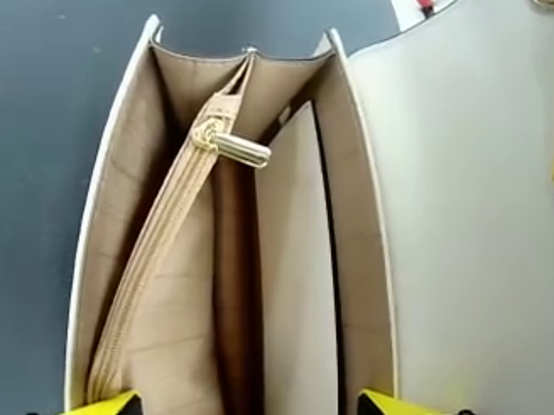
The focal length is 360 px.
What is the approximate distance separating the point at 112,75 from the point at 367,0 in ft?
1.299

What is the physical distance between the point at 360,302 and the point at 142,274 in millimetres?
73

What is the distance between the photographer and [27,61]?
0.518ft

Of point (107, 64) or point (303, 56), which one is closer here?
point (107, 64)

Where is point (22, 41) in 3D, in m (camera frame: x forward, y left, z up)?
(0.156, 0.145, 0.107)

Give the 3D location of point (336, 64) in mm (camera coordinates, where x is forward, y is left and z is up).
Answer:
(141, -26, 61)

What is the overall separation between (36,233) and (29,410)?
9.2cm

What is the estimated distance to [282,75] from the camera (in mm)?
143

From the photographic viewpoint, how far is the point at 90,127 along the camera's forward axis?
0.586 ft

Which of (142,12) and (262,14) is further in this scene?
(262,14)

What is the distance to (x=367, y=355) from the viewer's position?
0.112m

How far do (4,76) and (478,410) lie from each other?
257mm

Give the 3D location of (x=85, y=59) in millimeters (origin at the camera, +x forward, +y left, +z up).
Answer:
(182, 112, 94)

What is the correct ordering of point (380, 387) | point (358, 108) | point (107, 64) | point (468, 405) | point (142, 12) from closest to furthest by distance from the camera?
point (468, 405) < point (380, 387) < point (358, 108) < point (107, 64) < point (142, 12)

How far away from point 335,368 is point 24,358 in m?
0.148

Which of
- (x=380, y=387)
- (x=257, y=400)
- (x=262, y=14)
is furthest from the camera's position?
(x=262, y=14)

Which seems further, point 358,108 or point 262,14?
point 262,14

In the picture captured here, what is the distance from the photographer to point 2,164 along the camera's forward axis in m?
0.143

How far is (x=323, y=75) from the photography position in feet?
0.481

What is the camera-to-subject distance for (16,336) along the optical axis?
0.132 meters

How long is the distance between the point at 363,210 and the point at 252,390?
10.8cm

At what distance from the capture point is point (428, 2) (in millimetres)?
2754

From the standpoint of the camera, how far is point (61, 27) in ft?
0.568
